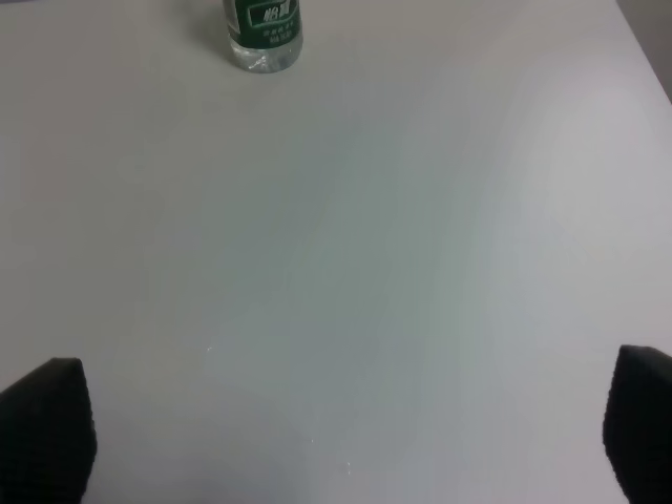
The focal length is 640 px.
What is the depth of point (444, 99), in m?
0.478
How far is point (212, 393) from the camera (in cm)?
33.6
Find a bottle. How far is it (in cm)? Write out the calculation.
Pixel: (265, 28)
Opposite edges: (229, 36), (301, 36)
Apparent span = 301 - 229 = 72 px
True span ≈ 5.4 cm
Distance from the camera = focal length · true span / apparent span = 640 · 5.4 / 72 = 48.0 cm
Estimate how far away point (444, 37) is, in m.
0.523
